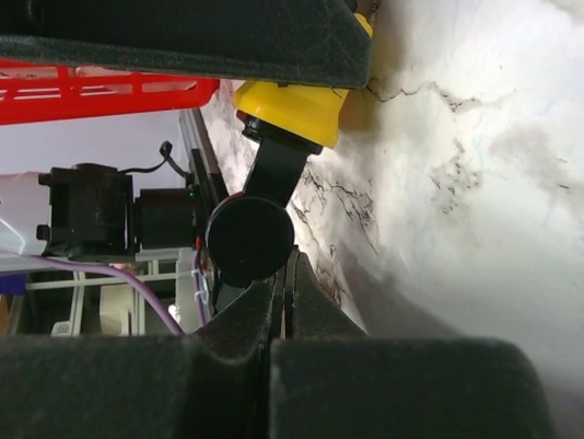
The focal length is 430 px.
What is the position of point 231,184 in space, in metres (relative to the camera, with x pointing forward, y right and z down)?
(0.334, -0.047, -0.027)

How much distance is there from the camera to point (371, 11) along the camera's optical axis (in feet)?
0.409

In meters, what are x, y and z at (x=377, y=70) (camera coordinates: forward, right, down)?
(0.123, 0.025, -0.043)

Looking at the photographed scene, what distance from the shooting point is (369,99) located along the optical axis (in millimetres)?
129

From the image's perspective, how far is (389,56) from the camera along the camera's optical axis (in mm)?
116

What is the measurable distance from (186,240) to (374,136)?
34.3cm

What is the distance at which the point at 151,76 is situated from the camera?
330mm

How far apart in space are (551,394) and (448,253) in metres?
0.035

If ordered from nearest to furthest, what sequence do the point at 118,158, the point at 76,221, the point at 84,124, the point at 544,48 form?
the point at 544,48
the point at 76,221
the point at 84,124
the point at 118,158

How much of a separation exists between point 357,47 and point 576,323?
74 millimetres

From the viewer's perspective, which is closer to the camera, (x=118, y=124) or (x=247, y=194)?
(x=247, y=194)

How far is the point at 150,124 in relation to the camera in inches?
26.77

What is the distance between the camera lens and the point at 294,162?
0.379ft

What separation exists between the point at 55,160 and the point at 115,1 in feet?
2.190

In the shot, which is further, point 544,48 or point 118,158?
point 118,158

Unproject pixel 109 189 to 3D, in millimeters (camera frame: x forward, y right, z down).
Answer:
(397, -166, -27)

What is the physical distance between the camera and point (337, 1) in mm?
98

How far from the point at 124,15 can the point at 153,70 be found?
0.042ft

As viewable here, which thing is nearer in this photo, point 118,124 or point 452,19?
point 452,19

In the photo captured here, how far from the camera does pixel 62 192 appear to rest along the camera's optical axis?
1.235 feet

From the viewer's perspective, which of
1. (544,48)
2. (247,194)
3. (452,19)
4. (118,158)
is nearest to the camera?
(544,48)

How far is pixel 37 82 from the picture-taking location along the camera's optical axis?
0.305m

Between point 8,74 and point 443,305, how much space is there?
12.79 inches
